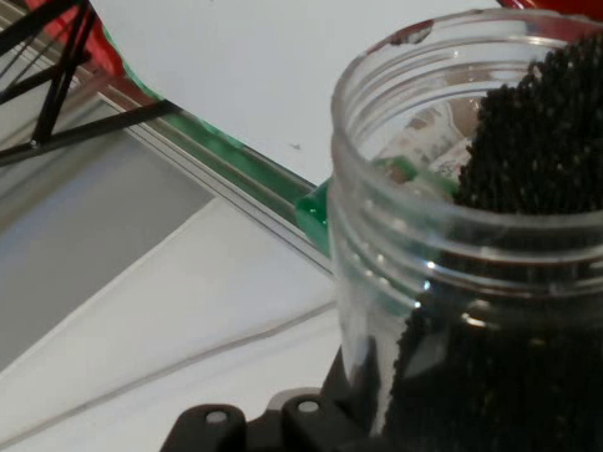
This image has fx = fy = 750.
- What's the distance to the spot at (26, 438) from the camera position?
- 803 mm
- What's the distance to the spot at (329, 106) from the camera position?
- 492 mm
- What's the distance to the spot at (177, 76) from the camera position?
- 702 mm
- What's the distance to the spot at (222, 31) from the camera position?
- 547 mm
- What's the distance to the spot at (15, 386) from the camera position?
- 861 mm
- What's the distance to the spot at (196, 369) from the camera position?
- 794 mm
